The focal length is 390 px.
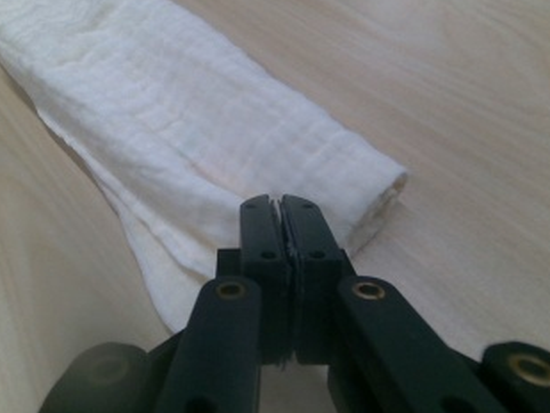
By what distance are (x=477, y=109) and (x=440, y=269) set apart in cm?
6.2

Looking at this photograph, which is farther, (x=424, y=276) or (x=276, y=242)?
(x=424, y=276)

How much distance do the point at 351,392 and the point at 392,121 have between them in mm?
99

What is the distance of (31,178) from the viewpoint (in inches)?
5.55

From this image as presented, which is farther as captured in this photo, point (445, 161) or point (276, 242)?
point (445, 161)

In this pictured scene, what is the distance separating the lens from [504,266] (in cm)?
11.4

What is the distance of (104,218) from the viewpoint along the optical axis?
0.427 feet

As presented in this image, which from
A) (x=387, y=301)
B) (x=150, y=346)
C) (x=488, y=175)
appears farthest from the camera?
(x=488, y=175)

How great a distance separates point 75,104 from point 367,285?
0.404 feet

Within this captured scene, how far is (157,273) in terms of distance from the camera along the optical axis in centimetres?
10.6

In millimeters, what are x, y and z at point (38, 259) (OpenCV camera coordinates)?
(-81, 18, 125)

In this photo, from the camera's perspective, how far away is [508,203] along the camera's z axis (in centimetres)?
12.2

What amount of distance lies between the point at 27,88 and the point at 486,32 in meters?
0.19

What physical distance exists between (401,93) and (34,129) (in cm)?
14.7

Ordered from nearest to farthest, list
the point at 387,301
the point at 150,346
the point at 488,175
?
1. the point at 387,301
2. the point at 150,346
3. the point at 488,175

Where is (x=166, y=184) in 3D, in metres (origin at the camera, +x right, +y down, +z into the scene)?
(-0.031, -0.006, 0.109)

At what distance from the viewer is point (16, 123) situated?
156 mm

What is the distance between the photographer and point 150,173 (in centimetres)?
11.2

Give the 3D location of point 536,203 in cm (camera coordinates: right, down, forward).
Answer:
(7.7, -0.1, 12.2)

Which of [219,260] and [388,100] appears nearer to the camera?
[219,260]

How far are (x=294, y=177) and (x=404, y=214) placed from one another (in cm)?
3.6

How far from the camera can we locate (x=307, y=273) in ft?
0.25

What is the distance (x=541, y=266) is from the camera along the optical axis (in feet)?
0.37
